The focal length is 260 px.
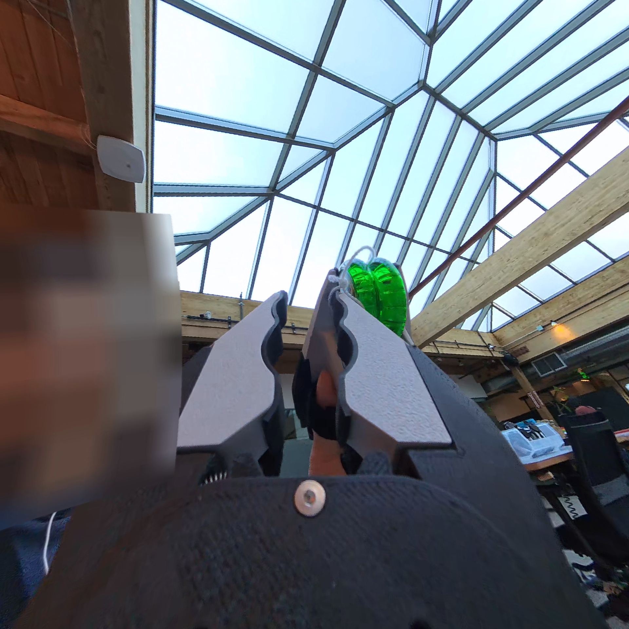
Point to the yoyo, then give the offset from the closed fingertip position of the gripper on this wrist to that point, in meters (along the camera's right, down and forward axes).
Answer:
[377,293], offset (0.037, 0.001, -0.007)

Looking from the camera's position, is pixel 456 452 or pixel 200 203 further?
pixel 200 203

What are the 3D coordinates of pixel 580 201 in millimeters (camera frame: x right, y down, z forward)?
(3341, -1422, 3316)

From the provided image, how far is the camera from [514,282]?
3.923 metres

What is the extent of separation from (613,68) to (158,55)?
663.7 cm

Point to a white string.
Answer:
(335, 284)

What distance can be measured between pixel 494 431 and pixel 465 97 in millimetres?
6751

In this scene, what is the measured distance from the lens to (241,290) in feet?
16.376

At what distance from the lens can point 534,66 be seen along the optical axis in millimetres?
4230

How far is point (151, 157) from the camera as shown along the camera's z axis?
2255 mm

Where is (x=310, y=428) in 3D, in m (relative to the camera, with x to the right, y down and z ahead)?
(-0.003, 0.087, 0.200)

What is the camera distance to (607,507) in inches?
52.05

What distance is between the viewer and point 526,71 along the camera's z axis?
429.7cm

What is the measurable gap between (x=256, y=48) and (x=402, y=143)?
3231mm

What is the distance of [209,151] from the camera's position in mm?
3274

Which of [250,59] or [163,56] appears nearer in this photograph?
[163,56]

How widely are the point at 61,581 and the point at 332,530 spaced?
4.6cm

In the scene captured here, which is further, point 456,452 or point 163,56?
point 163,56

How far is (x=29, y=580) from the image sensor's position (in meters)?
0.229
